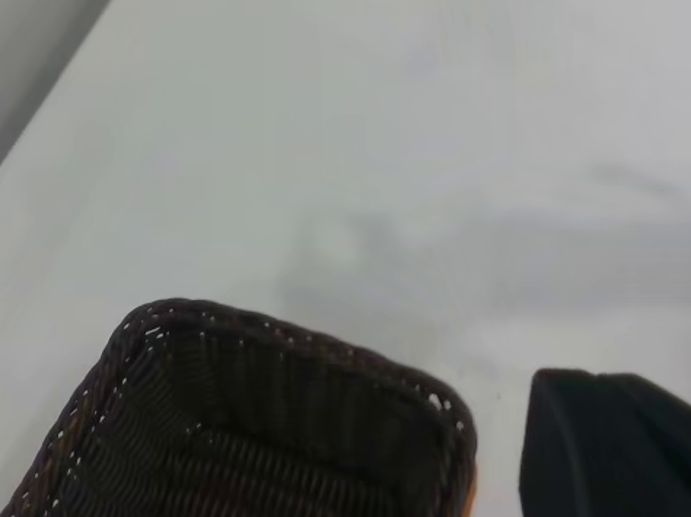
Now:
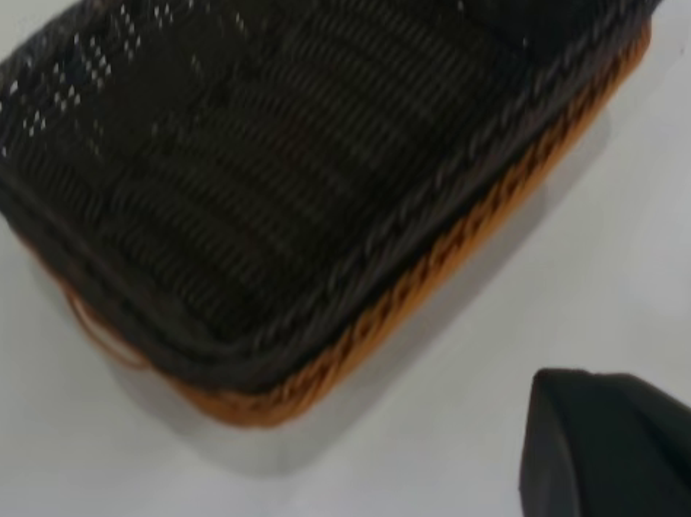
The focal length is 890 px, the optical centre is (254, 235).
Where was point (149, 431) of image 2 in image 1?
out of view
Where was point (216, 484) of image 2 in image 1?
out of view
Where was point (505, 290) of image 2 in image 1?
out of view
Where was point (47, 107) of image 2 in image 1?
out of view
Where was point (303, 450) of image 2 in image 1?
out of view
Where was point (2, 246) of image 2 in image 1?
out of view
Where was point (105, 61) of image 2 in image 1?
out of view
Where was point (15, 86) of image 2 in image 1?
out of view
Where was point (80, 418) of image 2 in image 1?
out of view
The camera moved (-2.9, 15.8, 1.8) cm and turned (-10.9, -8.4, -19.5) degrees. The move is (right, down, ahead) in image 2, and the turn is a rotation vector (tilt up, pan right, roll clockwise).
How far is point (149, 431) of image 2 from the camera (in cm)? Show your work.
Match in image 1: out of view, so can't triangulate
Depth: about 46.6 cm
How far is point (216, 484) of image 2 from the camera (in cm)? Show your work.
Match in image 1: out of view, so can't triangulate
Depth: about 45.1 cm
